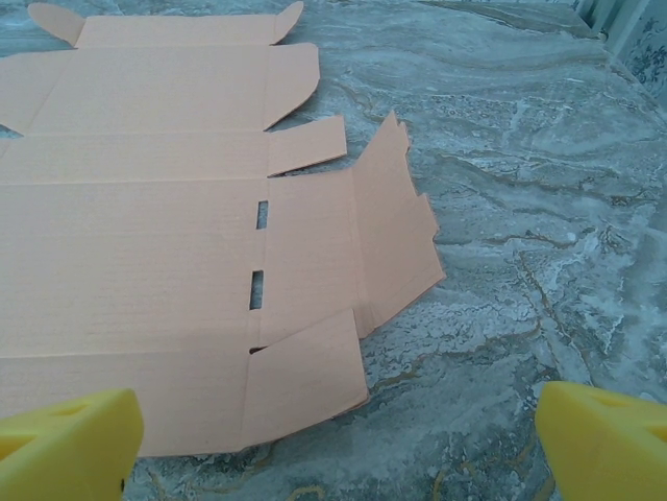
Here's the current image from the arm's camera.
Tell me the depth offset from the paper box @ (156, 251) to the surface at (491, 186).

3.3 cm

Tell me the depth offset from the surface at (355, 249) to the surface at (166, 95).

7.3 cm

Tell me the depth offset from the surface at (23, 459) to the surface at (233, 418).

8.2 cm

How far is the paper box @ (156, 251) from the surface at (233, 418)?

8.8 cm

What distance separates the surface at (264, 427) from the camera?

13.8 cm

How far off is the surface at (355, 249) from the surface at (23, 459)?

14.6 cm

